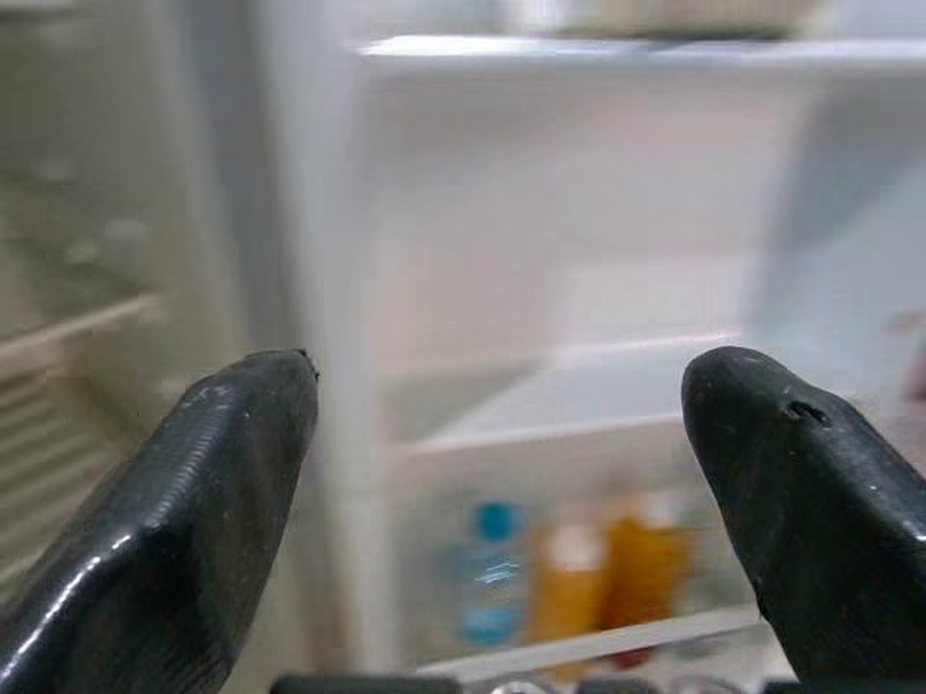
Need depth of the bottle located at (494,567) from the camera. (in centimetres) Around 45.1cm.
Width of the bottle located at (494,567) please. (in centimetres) Around 5.3cm.
